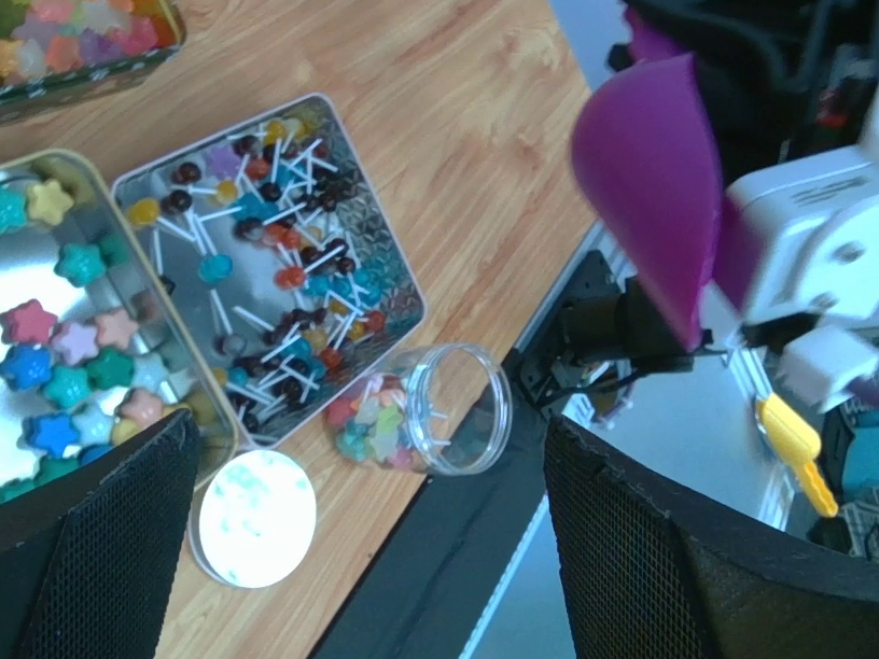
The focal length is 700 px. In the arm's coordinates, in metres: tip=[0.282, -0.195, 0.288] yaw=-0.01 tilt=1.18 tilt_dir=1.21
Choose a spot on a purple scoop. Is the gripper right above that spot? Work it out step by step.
Purple scoop: at (646, 162)
Going straight down, the gripper lands at: (36, 442)
Offset right in the image ≈ 0.107 m
Offset up in the image ≈ 0.088 m
Image right, in the arm's axes = (cos(yaw), sin(yaw)) = (cos(-0.01), sin(-0.01)) = (1.000, -0.010)
Image up, in the arm's axes = (-sin(yaw), cos(yaw)) = (0.010, 1.000)
Move = offset right × image right + offset up × image up = 0.107 × (1.000, -0.010) + 0.088 × (0.010, 1.000) = (0.108, 0.087) m
Goal = tip + move = (0.282, -0.195) + (0.108, 0.087) = (0.390, -0.108) m
Length of the move = √(0.108² + 0.087²) = 0.139 m
Lined up (within 0.02 m)? 0.139 ≥ 0.02, so no
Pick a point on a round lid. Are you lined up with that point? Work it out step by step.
Round lid: at (254, 517)
Going straight down, the gripper lands at: (36, 442)
Offset right in the image ≈ 0.134 m
Offset up in the image ≈ -0.043 m
Image right, in the arm's axes = (cos(yaw), sin(yaw)) = (cos(-0.01), sin(-0.01)) = (1.000, -0.010)
Image up, in the arm's axes = (-sin(yaw), cos(yaw)) = (0.010, 1.000)
Move = offset right × image right + offset up × image up = 0.134 × (1.000, -0.010) + (-0.043) × (0.010, 1.000) = (0.134, -0.044) m
Goal = tip + move = (0.282, -0.195) + (0.134, -0.044) = (0.416, -0.239) m
Length of the move = √(0.134² + (-0.044)²) = 0.141 m
Lined up (within 0.02 m)? 0.141 ≥ 0.02, so no
